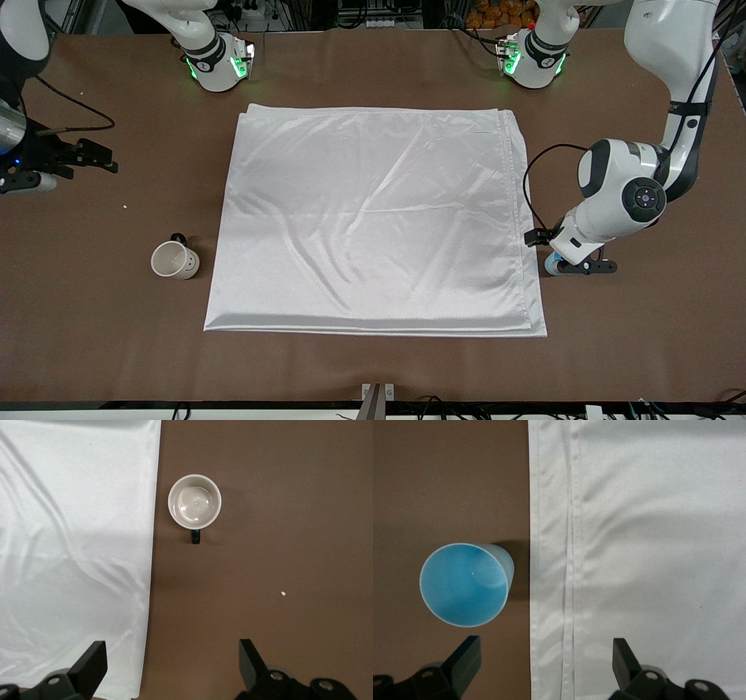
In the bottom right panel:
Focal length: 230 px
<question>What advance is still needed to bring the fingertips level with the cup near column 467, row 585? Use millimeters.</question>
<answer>101</answer>
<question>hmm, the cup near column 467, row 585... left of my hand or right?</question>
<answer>left</answer>
